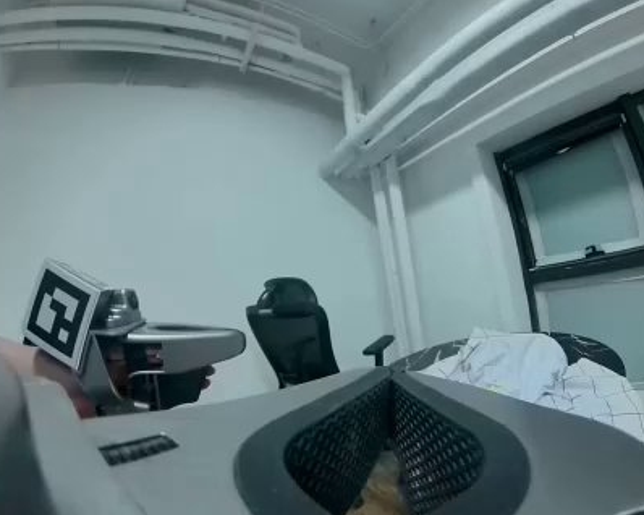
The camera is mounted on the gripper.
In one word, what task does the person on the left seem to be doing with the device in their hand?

Unclear

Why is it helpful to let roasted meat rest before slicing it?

Resting helps the meat keep more of its juices when it is cut.

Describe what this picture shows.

A wide-angle view from a gripper shows a white-walled room with overhead pipes, a black office chair, a window, a pile of pale cloth on the right, and a hand with another device bearing a black-and-white marker on the left.

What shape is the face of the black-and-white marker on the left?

The face of the marker is square.

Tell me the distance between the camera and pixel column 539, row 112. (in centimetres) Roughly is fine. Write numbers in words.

Eighty-one centimetres.

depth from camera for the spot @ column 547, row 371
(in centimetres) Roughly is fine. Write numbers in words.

Thirty-seven centimetres.

